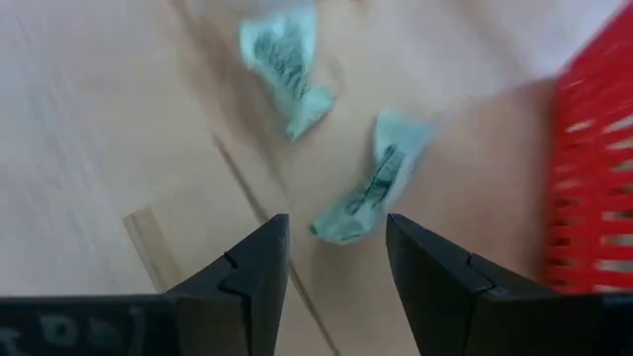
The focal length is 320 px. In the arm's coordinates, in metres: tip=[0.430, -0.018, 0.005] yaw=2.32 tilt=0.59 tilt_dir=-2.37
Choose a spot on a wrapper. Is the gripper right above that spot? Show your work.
Wrapper: pixel (366, 198)
Spot straight below the gripper: (345, 231)
Offset right in the image ≈ 0.007 m
Offset up in the image ≈ 0.011 m
Image right, in the arm's axes = (cos(yaw), sin(yaw)) = (cos(2.32), sin(2.32)) = (-0.681, 0.732)
Image up, in the arm's axes = (-sin(yaw), cos(yaw)) = (-0.732, -0.681)
Move = offset right × image right + offset up × image up = 0.007 × (-0.681, 0.732) + 0.011 × (-0.732, -0.681) = (-0.013, -0.002) m
New position = tip + move = (0.430, -0.018) + (-0.013, -0.002) = (0.417, -0.020) m
Length of the move = √((-0.013)² + (-0.002)²) = 0.013 m
Lined up (within 0.02 m)? 0.013 < 0.02, so yes
